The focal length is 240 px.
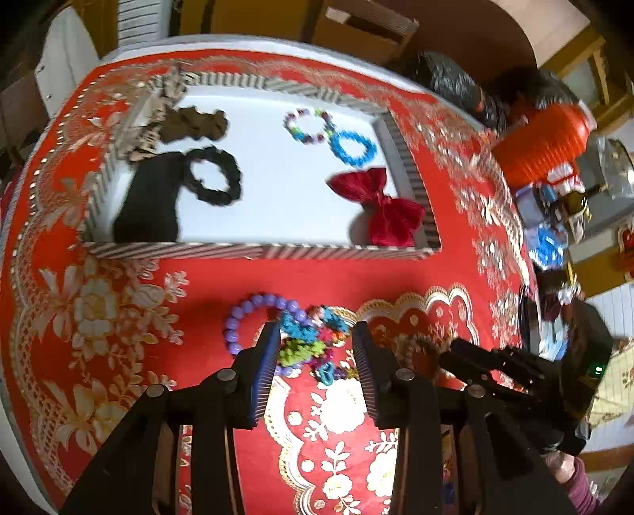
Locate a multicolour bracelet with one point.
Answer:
(307,127)

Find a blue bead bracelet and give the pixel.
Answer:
(355, 149)

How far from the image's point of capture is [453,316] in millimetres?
265

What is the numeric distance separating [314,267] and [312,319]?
47mm

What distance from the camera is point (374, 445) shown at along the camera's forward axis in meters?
0.18

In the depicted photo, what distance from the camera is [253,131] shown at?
0.779 ft

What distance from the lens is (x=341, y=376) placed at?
0.19m

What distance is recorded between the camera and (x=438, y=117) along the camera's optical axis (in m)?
0.44

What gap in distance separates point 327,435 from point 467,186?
0.46 meters

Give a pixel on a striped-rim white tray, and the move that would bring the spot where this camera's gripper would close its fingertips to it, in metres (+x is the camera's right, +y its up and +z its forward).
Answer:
[254, 250], offset (-0.046, 0.046, 0.044)

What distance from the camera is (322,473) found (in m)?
0.16

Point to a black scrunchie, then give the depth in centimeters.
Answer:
(216,180), 20.5 centimeters

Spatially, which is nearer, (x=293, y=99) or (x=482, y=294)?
(x=293, y=99)

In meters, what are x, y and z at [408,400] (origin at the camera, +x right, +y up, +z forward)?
(0.029, -0.043, 0.065)

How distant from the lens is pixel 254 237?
7.99 inches

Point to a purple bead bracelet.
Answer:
(252, 304)

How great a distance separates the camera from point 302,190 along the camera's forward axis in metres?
0.23

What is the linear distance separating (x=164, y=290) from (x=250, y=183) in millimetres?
125

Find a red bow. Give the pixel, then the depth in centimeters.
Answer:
(380,210), 23.9 centimeters

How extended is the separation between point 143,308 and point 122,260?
46 millimetres

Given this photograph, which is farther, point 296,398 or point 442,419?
point 296,398

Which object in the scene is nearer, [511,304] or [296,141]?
[296,141]

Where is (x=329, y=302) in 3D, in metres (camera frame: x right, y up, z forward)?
(0.010, -0.032, 0.211)
